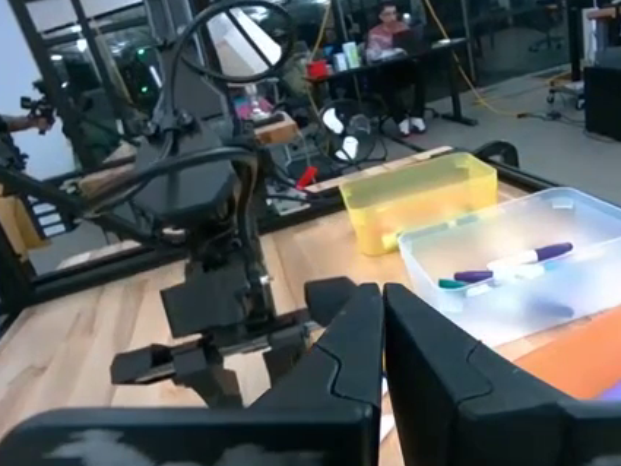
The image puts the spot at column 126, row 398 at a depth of 45 centimeters.
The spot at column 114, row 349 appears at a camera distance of 53 centimeters.
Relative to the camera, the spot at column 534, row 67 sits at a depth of 466 centimeters.
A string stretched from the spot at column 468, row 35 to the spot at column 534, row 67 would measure 80 centimeters.
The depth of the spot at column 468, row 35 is 449 centimeters.
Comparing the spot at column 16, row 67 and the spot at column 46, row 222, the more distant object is the spot at column 16, row 67.
